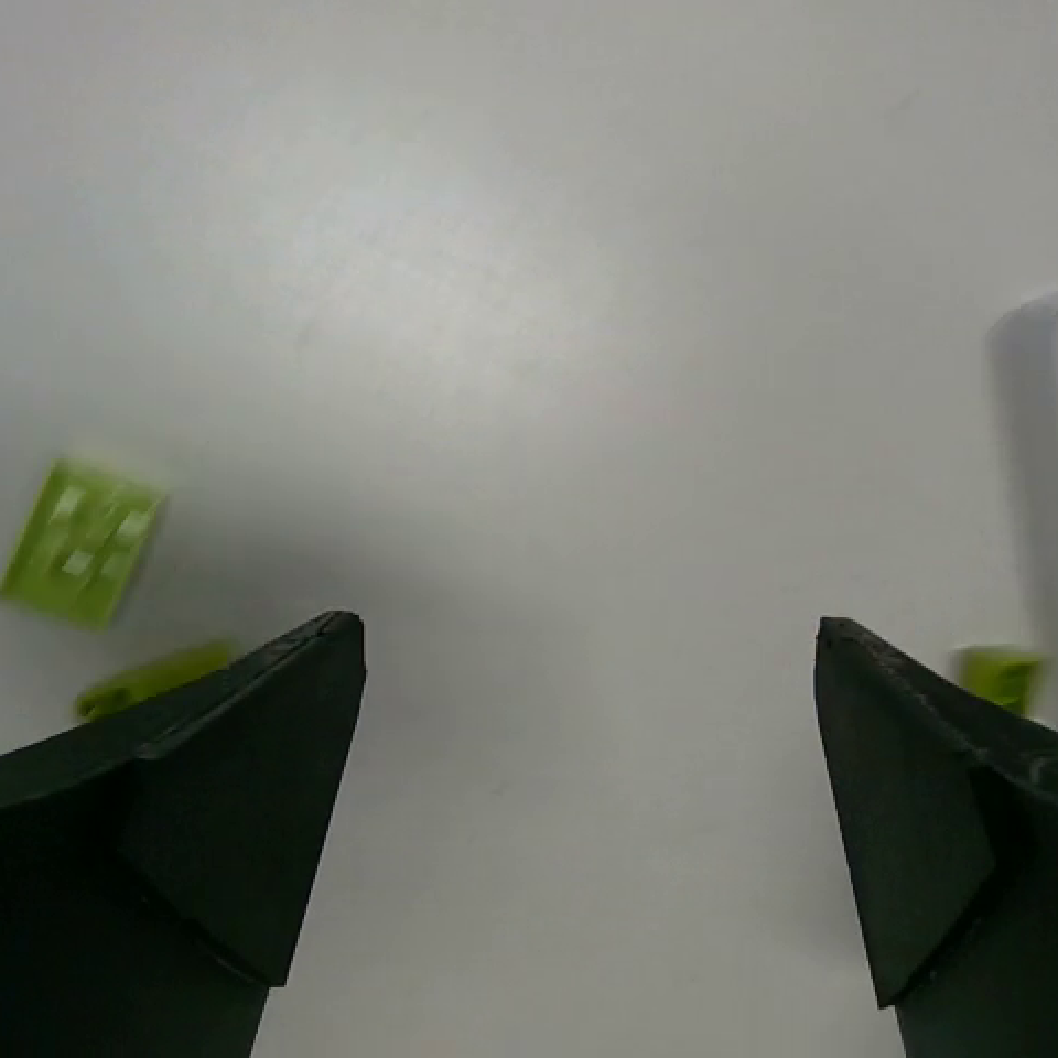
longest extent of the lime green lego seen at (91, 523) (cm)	5.1
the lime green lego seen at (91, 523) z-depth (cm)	28.7
